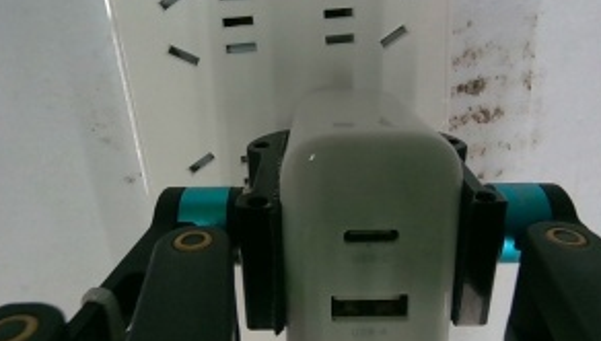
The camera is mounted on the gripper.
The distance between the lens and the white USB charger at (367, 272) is 7.8 centimeters.
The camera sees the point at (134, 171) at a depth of 14.8 centimeters.
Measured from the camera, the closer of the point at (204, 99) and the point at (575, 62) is the point at (204, 99).
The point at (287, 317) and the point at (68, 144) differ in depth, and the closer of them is the point at (287, 317).
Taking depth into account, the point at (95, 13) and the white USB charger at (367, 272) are 10.9 centimeters apart.
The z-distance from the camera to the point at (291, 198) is 7.6 centimeters.
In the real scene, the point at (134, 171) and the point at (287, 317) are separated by 8.6 centimeters, point to point.
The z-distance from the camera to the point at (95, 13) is 13.0 centimeters.
